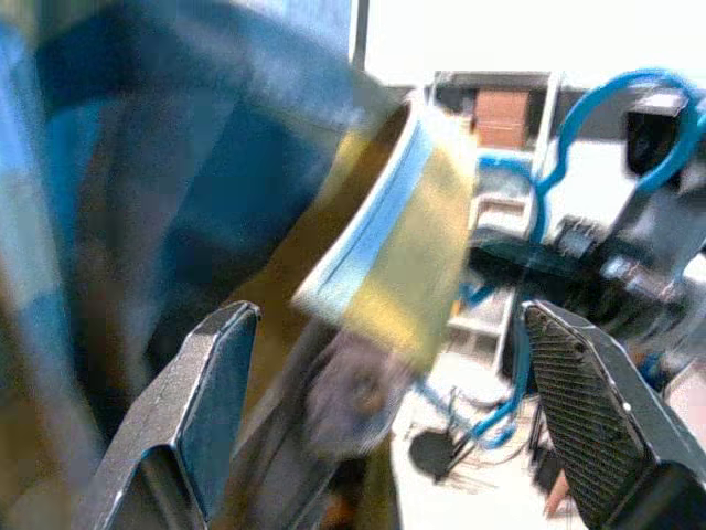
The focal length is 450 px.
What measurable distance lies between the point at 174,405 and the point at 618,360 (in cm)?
7.5

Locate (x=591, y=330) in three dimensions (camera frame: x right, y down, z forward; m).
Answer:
(0.044, 0.013, 0.085)

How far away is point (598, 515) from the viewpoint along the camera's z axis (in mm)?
75

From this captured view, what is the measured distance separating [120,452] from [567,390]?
7.9 cm

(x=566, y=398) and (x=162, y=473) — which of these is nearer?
(x=162, y=473)

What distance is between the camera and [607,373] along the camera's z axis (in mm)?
75

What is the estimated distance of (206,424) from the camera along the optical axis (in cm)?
7.5

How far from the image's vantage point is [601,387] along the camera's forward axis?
76mm

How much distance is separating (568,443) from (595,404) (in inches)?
0.56

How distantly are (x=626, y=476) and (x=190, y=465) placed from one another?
6.8cm

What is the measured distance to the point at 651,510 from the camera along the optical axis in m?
0.067

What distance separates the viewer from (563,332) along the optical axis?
0.089 m

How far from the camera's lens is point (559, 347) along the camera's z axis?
0.090 meters

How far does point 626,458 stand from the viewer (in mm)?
70

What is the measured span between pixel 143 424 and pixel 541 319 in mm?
80

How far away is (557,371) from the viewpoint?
3.60 inches

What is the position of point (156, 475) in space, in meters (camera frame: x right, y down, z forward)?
(-0.030, 0.031, 0.066)

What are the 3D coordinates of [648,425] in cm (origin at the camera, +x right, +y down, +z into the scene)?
(4.4, 2.5, 6.9)
